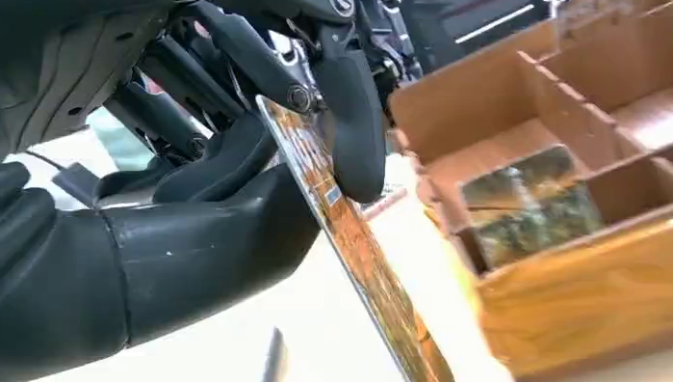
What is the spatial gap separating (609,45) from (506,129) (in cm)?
8.0

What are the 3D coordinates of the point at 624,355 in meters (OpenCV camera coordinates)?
(0.133, 0.076, 0.199)

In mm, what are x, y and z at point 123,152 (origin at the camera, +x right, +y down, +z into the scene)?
(-378, -68, 721)

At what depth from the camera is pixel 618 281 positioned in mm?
181

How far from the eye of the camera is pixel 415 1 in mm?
1499

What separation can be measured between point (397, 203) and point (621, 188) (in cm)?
29.6

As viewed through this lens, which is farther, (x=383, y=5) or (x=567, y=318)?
(x=383, y=5)

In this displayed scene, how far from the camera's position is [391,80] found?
7.464ft

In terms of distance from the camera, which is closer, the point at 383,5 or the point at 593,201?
the point at 593,201

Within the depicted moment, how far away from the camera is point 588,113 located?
9.11 inches

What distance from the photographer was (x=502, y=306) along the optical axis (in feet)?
0.595

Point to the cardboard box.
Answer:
(583, 177)

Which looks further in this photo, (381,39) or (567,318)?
(381,39)

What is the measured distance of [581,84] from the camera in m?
0.281

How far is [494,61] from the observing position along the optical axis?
0.975ft

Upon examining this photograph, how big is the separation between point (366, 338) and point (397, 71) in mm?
2184

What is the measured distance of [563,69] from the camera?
27.7cm

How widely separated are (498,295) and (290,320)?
0.704 ft

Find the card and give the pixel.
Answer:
(356, 253)
